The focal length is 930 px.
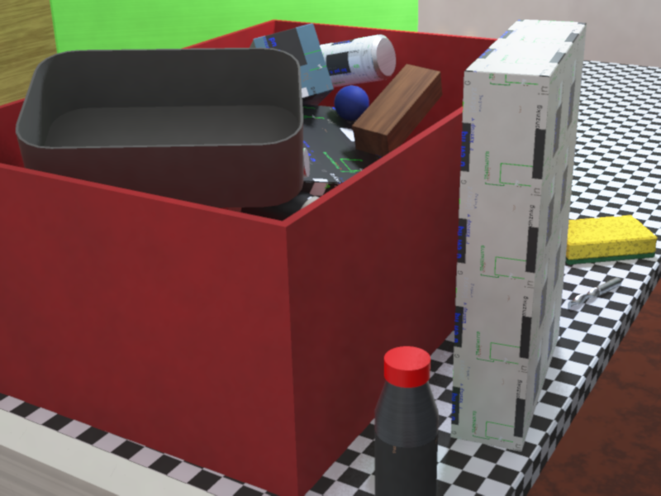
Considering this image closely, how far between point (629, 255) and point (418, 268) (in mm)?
359

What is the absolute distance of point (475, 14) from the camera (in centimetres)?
367.6

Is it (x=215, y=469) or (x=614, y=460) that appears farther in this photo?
(x=614, y=460)

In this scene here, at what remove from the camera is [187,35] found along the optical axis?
1.333 meters

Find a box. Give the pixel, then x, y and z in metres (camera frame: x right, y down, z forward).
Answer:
(513,225), at (0.130, -0.016, 0.660)

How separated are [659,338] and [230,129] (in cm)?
154.9

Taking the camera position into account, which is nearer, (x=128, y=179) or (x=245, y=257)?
(x=245, y=257)

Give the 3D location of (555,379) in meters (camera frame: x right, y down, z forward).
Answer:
(0.200, 0.117, 0.827)

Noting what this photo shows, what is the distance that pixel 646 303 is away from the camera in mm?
2295

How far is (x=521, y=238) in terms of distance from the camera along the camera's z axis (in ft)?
2.169

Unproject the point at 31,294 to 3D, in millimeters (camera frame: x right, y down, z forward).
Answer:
(-242, 38, 752)

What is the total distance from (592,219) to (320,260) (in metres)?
0.551

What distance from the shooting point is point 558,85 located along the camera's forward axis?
65.8 centimetres

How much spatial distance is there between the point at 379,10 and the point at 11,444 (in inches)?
41.75

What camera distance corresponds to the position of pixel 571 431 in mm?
1818

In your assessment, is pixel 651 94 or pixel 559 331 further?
pixel 651 94

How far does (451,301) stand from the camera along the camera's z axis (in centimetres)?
89.1

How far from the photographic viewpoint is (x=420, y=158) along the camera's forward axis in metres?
0.762
